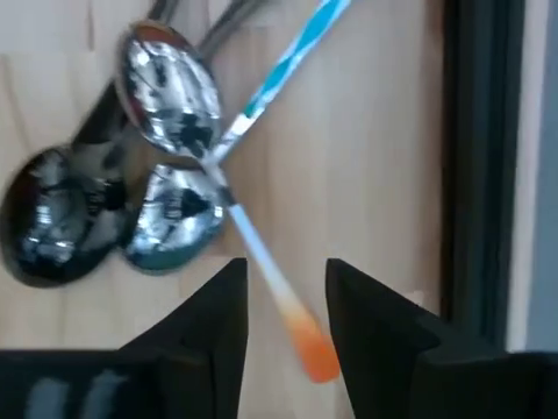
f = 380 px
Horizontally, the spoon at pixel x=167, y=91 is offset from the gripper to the left.
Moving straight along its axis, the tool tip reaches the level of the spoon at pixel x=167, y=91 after 5cm.
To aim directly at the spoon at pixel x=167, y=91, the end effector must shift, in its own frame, up.
